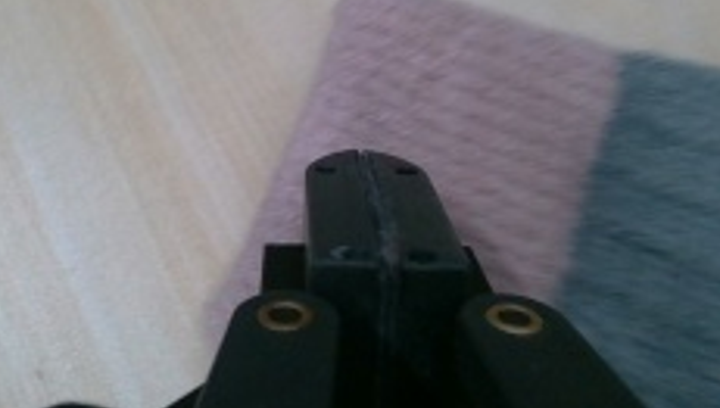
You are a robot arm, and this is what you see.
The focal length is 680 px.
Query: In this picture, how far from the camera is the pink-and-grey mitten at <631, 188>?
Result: 13.8 cm
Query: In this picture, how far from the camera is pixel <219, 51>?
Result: 14.8 cm
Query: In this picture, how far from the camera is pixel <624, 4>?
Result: 15.2 cm
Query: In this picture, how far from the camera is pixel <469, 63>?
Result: 14.6 cm
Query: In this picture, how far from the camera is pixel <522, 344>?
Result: 7.1 cm
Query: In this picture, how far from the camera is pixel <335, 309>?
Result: 7.4 cm
